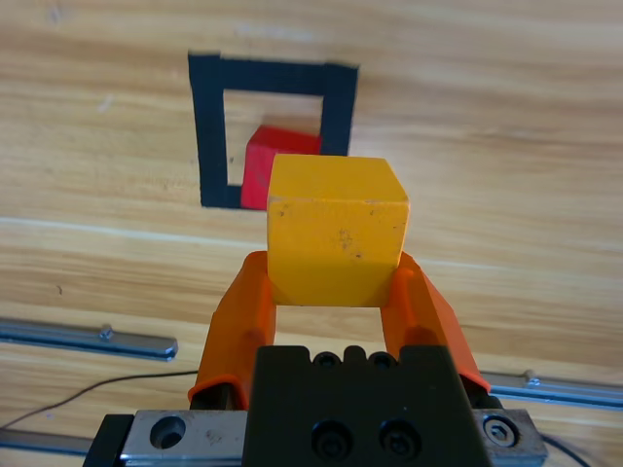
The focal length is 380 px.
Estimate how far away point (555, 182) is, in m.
0.248
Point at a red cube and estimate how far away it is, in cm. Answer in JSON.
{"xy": [269, 141], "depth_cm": 22.1}
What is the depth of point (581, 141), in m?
0.233
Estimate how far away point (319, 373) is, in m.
0.076
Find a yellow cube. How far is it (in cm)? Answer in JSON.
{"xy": [338, 208], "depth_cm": 11.5}
